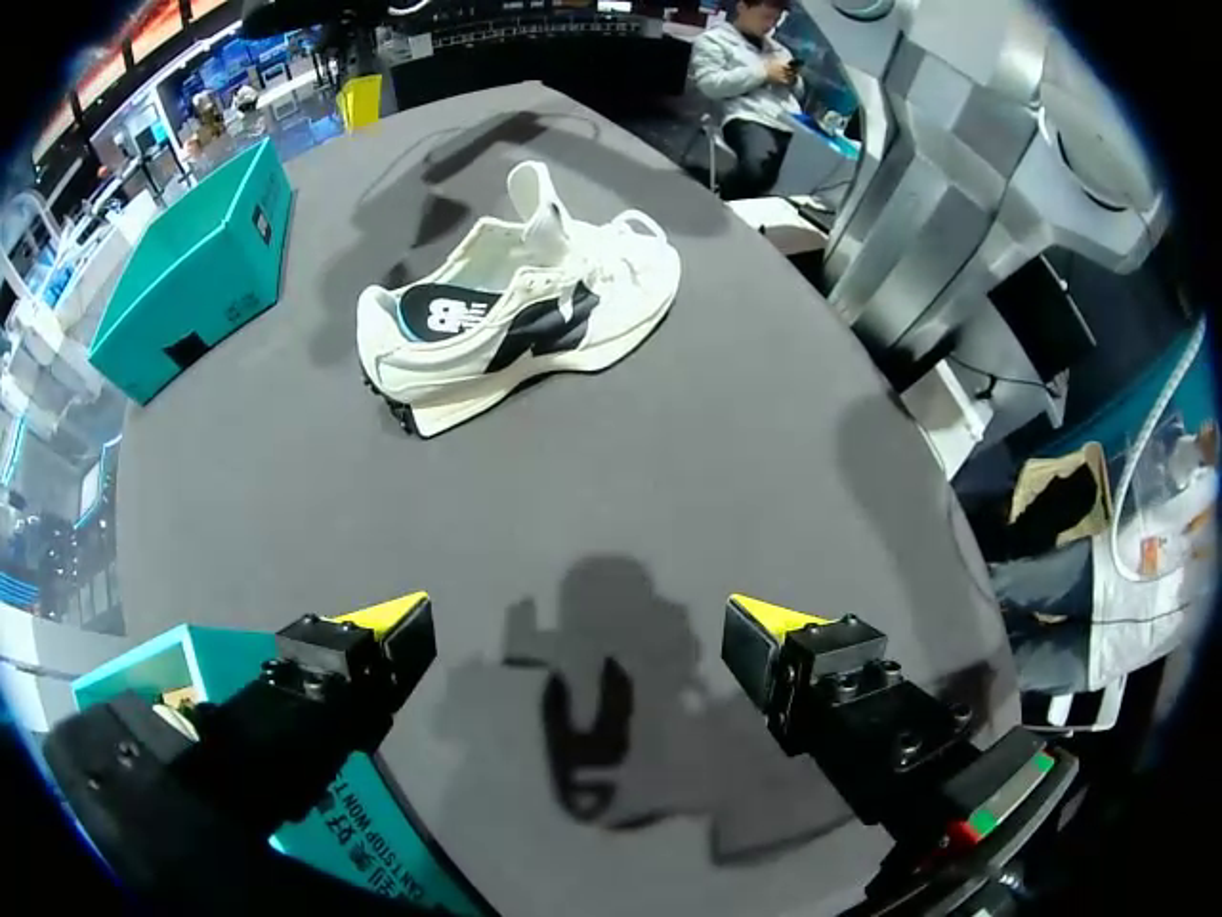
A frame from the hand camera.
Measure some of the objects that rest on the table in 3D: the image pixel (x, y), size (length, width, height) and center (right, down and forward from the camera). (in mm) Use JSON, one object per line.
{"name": "white sneaker", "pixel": [548, 291], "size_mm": [268, 99, 152], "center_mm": [-56, -127, 278]}

